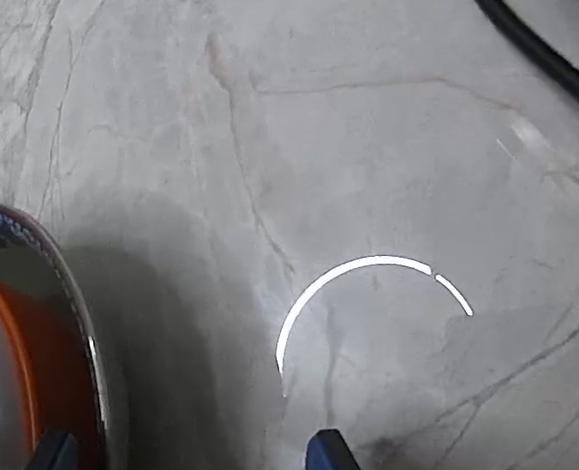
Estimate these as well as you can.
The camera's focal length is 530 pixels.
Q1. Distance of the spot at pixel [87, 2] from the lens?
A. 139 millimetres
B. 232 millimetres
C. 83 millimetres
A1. B

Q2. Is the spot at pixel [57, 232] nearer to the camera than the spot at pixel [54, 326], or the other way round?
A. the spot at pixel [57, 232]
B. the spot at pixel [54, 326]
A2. B

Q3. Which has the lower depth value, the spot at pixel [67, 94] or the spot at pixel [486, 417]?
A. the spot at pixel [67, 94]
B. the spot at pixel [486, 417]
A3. B

